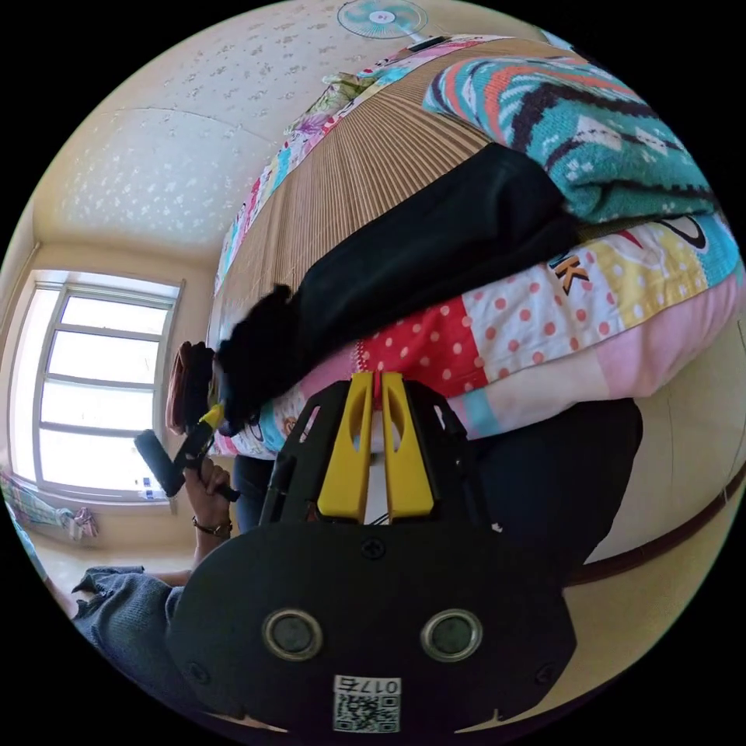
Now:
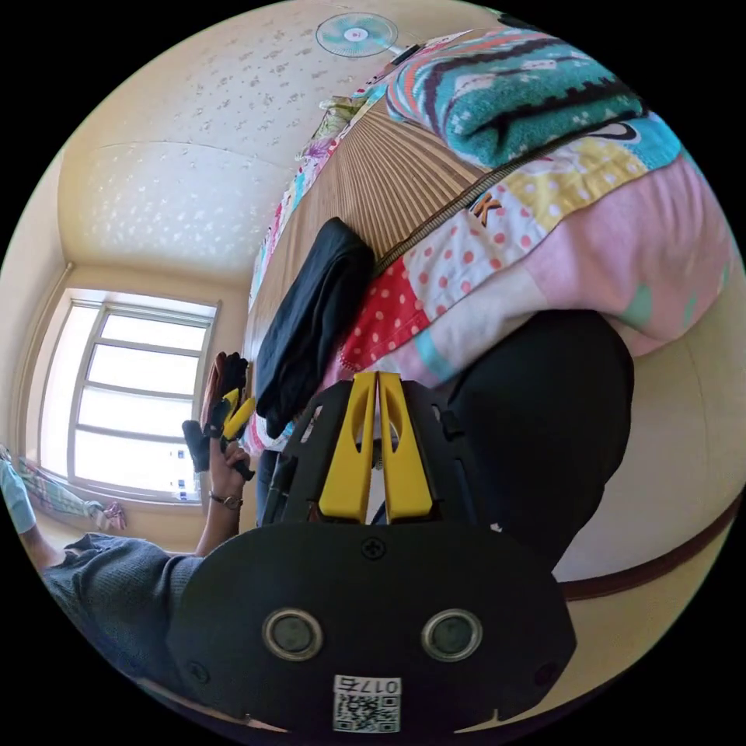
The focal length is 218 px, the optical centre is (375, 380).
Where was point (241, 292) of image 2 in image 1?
[207, 271]
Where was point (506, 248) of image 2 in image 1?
[585, 328]
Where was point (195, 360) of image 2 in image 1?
[155, 346]
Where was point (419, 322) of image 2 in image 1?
[475, 380]
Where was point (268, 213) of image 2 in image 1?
[244, 187]
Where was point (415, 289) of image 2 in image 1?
[478, 343]
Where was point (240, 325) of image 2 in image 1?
[205, 308]
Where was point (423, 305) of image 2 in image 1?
[484, 364]
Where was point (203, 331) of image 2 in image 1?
[164, 313]
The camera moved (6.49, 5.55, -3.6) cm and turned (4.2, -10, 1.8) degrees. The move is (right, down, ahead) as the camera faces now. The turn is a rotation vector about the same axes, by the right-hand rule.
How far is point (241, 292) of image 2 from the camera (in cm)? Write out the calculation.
Match in image 1: (207, 271)
Lens distortion: too large to triangulate
Depth by eye ≈ 182.1 cm
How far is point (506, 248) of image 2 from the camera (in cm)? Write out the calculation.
Match in image 1: (585, 328)
Lens distortion: too large to triangulate
Depth by eye ≈ 11.2 cm
